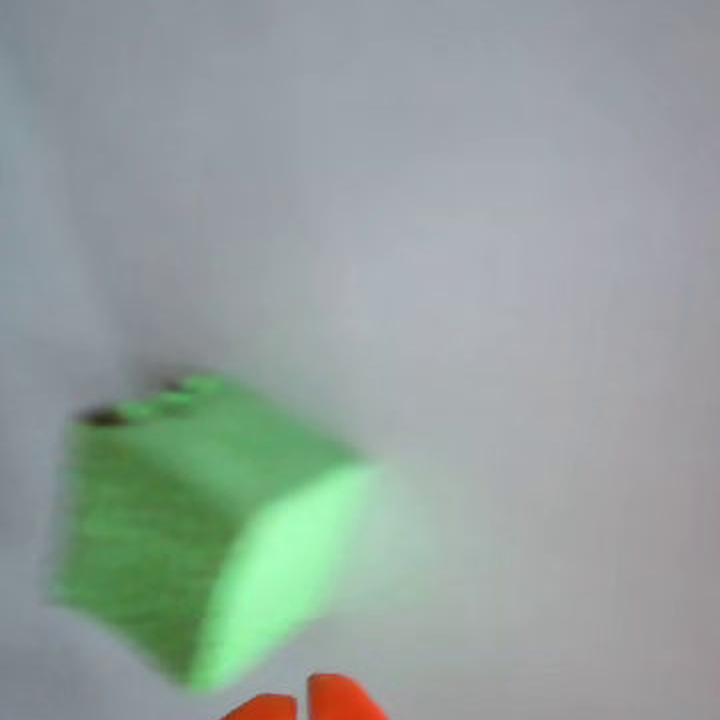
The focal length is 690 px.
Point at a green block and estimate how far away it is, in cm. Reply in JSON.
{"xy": [215, 509], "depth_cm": 8.6}
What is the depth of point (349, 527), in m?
0.107
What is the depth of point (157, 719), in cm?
14.2
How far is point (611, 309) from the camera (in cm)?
8.0
